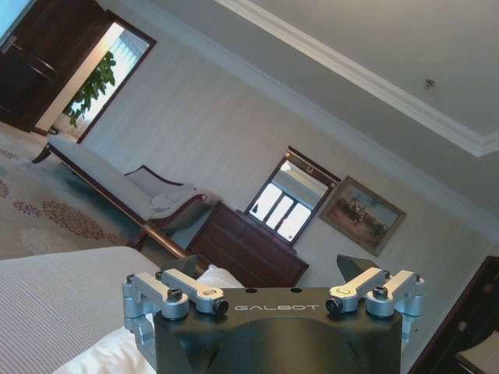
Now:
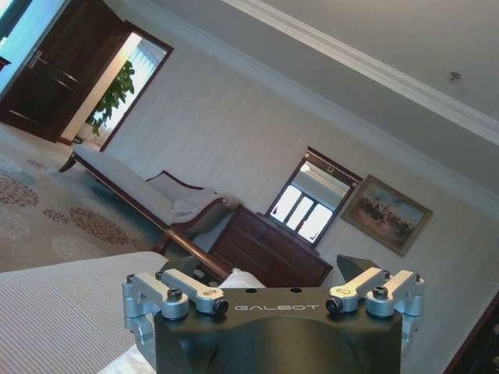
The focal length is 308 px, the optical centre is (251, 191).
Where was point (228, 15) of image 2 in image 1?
[212, 10]
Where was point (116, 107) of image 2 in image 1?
[95, 98]
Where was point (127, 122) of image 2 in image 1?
[106, 115]
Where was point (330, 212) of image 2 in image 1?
[309, 211]
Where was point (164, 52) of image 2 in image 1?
[147, 45]
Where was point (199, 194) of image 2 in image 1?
[178, 190]
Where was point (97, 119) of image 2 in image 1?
[74, 110]
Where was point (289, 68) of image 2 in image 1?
[272, 67]
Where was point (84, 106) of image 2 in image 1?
[61, 96]
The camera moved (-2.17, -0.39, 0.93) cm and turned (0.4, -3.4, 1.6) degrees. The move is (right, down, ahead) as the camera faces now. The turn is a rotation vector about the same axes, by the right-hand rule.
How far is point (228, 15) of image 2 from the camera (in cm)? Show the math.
In image 1: (212, 10)
Lens distortion: small
With the camera's turn undone = (212, 10) rotated by (-0.4, 3.4, -1.6) degrees = (226, 15)
Disparity in x = 226 − 228 = -2 px, too small to triangulate
Depth ≈ 320.1 cm
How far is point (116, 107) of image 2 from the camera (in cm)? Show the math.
In image 1: (95, 98)
Lens distortion: small
With the camera's turn undone = (95, 98) rotated by (-0.4, 3.4, -1.6) degrees = (115, 107)
Disparity in x = 115 − 116 = -1 px, too small to triangulate
Depth ≈ 519.7 cm
